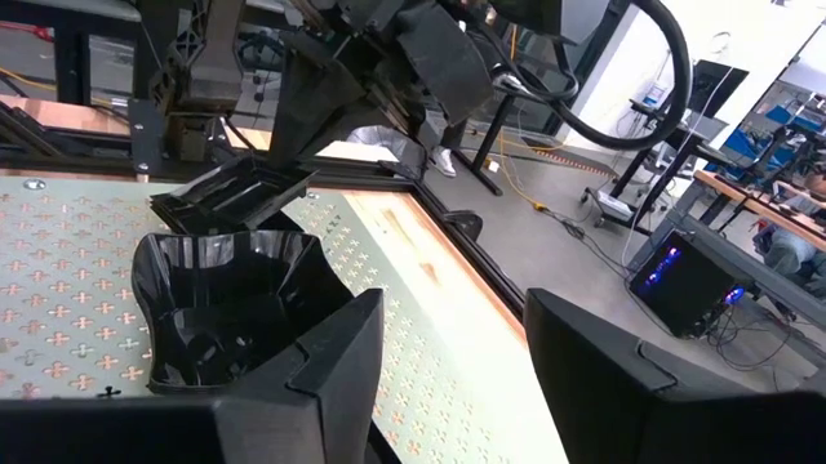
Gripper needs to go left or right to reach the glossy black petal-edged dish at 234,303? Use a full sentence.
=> To reach the glossy black petal-edged dish at 234,303, the hand has to go left.
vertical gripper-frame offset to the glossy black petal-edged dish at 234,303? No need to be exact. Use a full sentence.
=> The gripper's vertical error to the glossy black petal-edged dish at 234,303, expressed in its own frame, is 58mm down.
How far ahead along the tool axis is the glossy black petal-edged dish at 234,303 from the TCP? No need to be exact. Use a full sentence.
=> The along-axis distance from the fingertips to the glossy black petal-edged dish at 234,303 works out to 99mm.
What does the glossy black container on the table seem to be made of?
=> It seems to be made of shiny black plastic.
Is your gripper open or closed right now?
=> Your gripper is open, with a wide gap between its two fingers.
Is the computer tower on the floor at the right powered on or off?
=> Powered on, with lights glowing
